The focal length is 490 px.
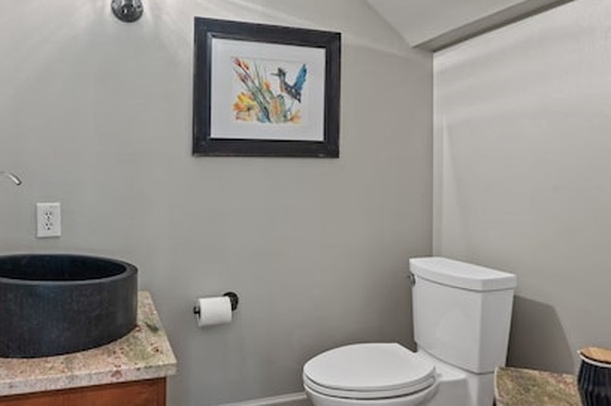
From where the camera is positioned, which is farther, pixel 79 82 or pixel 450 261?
pixel 450 261

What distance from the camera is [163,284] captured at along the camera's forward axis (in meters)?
1.95

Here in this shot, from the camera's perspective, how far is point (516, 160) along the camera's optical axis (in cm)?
203

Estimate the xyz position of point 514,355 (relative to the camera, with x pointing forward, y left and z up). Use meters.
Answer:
(2.06, -0.82, -0.60)

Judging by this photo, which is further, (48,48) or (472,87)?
(472,87)

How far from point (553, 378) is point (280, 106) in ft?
4.53

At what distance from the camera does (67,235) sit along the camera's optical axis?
1.78 meters

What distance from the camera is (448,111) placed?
2.39 metres

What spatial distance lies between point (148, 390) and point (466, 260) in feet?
5.34

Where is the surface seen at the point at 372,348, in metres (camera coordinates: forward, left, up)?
(2.00, -0.26, -0.57)

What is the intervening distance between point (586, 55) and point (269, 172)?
1241mm

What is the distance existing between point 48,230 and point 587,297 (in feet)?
6.35

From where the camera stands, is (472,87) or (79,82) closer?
(79,82)

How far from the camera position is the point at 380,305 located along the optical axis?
240cm

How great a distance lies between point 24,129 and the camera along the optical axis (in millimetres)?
1701

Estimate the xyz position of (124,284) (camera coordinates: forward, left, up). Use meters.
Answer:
(1.22, 0.47, -0.21)

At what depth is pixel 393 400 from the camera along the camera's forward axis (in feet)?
5.56

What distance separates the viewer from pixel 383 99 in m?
2.36

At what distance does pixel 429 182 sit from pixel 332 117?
623mm

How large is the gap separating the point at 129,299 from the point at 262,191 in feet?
3.17

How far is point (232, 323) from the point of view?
2.10m
